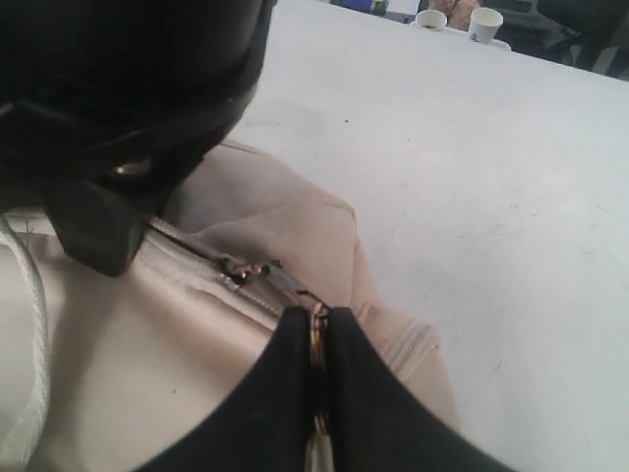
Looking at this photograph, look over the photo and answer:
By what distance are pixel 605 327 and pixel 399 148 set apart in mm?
186

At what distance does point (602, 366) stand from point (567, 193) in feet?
0.425

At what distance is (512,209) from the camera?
13.76 inches

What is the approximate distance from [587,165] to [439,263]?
15.1cm

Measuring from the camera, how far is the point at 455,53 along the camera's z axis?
1.502ft

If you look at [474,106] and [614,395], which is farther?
[474,106]

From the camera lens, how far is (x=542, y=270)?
31.9cm

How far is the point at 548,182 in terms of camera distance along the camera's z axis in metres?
0.364

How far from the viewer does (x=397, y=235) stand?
1.106 feet

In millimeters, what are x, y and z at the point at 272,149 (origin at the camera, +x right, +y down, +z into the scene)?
(-32, -52, 386)

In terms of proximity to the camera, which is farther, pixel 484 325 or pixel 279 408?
pixel 484 325

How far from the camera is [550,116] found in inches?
15.97

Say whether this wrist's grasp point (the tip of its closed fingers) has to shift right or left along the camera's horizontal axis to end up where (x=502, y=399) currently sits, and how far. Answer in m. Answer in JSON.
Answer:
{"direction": "right", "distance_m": 0.103}

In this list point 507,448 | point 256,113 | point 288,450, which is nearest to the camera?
point 288,450

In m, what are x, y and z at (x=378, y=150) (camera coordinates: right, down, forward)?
(0.052, -0.051, 0.385)

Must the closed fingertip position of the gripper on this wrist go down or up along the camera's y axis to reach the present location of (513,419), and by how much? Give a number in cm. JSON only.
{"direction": "down", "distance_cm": 7.9}

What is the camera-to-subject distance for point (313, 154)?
15.08 inches

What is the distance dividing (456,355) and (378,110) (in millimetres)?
215

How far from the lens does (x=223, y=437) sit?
6.7 cm

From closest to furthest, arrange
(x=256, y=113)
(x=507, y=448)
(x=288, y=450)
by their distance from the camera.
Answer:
(x=288, y=450), (x=507, y=448), (x=256, y=113)

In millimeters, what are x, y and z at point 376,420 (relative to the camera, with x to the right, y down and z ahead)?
(9, 30, 71)

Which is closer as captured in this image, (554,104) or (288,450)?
(288,450)

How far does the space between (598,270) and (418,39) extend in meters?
0.270

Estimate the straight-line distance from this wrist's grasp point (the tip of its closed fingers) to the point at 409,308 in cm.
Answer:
19.6

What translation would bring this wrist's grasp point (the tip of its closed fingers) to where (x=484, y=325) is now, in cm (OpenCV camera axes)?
(10.2, 3.6, 17.7)

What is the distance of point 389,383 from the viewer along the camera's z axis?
0.084 metres

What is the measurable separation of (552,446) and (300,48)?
1.233 ft
